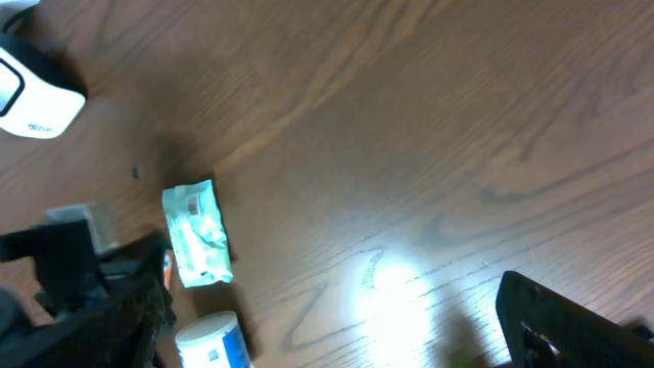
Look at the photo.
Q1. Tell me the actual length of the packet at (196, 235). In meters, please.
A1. 0.130 m

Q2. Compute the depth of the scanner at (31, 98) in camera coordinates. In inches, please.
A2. 15.6 in

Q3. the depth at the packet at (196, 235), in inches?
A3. 16.2 in

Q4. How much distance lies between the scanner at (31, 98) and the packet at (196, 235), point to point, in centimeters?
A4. 25.8 cm

